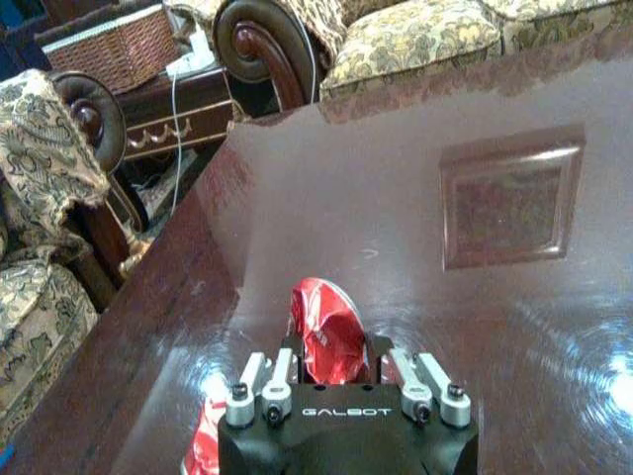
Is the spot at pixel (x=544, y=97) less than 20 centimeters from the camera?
Nope.
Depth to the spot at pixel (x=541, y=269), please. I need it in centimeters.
~24.0 centimeters.
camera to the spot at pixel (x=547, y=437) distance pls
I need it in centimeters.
~16.8 centimeters.
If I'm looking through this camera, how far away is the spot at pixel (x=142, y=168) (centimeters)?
~193.2 centimeters.
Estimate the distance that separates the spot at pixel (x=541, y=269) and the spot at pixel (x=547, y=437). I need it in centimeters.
~10.6 centimeters.
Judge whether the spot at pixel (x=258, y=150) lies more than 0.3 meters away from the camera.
Yep.
